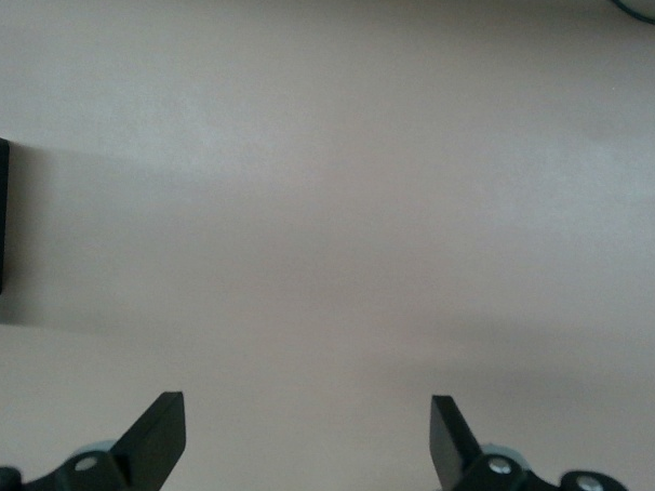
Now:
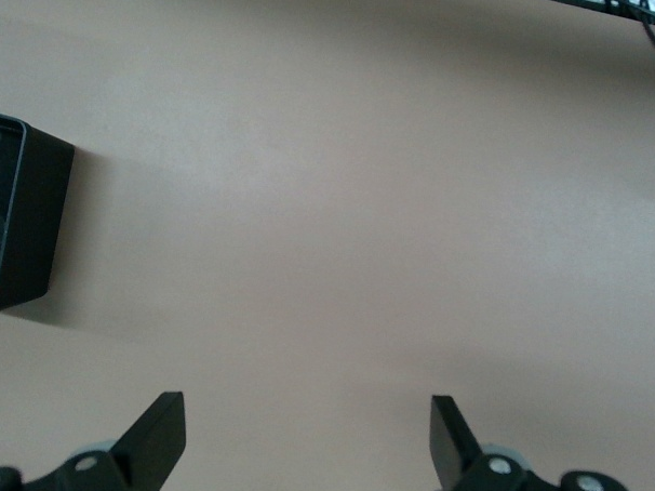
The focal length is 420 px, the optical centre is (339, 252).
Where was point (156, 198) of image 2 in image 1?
[100, 187]
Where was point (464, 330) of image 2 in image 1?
[423, 290]
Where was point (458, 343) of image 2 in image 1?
[419, 304]
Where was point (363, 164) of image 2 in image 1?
[306, 133]
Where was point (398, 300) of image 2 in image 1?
[354, 266]
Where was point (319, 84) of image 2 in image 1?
[252, 54]
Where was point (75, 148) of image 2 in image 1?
[9, 143]
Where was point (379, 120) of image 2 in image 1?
[318, 85]
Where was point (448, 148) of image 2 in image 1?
[390, 108]
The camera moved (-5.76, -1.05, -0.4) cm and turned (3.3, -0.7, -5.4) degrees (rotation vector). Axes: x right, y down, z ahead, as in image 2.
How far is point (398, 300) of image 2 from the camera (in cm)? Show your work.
Match in image 1: (354, 266)
Lens distortion: small
With the camera's turn undone = (354, 266) rotated by (-3.3, 0.7, 5.4) degrees = (357, 292)
Shift in x = 357 - 398 = -41 px
Pixels from centre = 357 - 339 = 18 px
Depth = (focal length * move right - pixels from centre * move ahead) / shift = (420 * (-5.76) - 18 * (-0.4)) / (-41) = (-2419.2 - (-7.2)) / (-41) = -2412 / (-41) = 58.8 cm
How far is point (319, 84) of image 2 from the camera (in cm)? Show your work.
Match in image 1: (252, 54)
Lens distortion: small
With the camera's turn undone = (252, 54) rotated by (-3.3, 0.7, 5.4) degrees = (277, 76)
Shift in x = 277 - 319 = -42 px
Pixels from centre = 277 - 339 = -62 px
Depth = (focal length * move right - pixels from centre * move ahead) / shift = (420 * (-5.76) - (-62) * (-0.4)) / (-42) = (-2419.2 - 24.8) / (-42) = -2444 / (-42) = 58.2 cm
